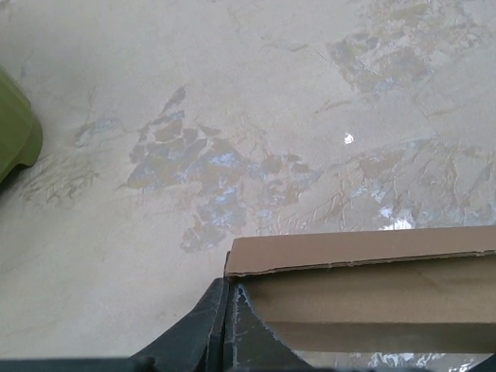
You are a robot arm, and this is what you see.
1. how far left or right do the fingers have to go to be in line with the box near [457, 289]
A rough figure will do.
Probably 3 inches right.
